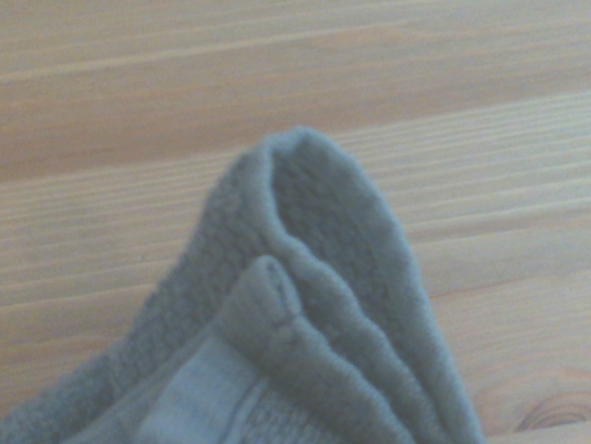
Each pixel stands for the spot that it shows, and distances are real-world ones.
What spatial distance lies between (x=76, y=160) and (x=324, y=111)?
0.08m

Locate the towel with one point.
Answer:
(308, 426)

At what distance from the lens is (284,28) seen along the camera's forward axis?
27.5 centimetres

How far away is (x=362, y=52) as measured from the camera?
0.27m

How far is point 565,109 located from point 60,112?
0.17m

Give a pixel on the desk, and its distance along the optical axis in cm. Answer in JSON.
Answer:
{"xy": [270, 41], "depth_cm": 27.3}

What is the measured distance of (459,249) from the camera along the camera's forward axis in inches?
10.09

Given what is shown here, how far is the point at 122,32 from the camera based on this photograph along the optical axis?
0.27 metres

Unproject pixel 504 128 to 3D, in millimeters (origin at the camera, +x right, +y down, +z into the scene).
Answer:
(69, -31, 267)

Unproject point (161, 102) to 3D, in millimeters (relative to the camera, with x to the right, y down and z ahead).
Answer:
(-44, -40, 267)

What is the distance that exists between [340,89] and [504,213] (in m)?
0.07

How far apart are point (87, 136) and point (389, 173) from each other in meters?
0.10

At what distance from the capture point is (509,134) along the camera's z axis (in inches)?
10.51

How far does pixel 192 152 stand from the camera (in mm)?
263

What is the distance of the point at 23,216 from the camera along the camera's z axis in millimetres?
256

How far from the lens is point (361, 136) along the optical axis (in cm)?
26.5
